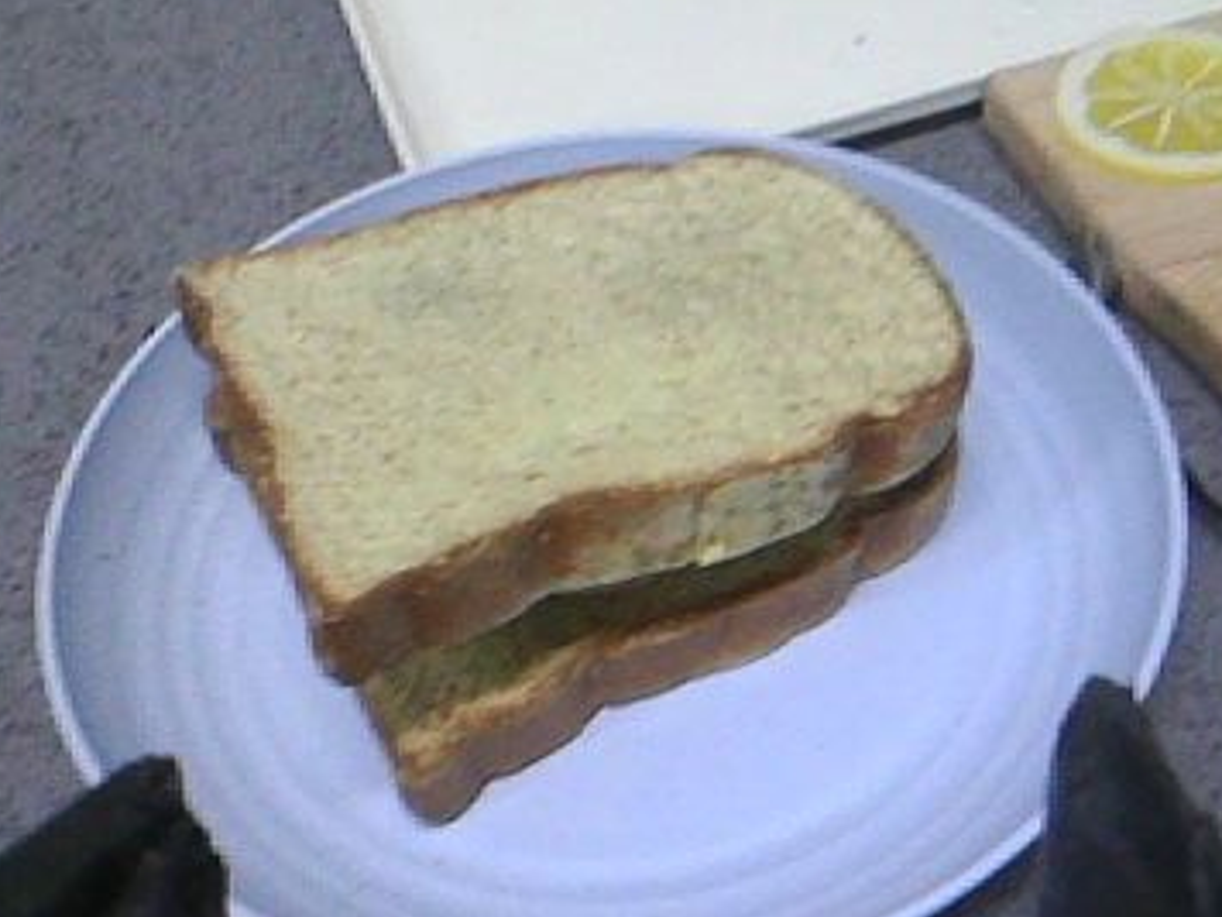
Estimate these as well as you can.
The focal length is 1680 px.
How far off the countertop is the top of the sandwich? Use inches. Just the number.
2.6
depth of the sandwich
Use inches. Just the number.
11.7
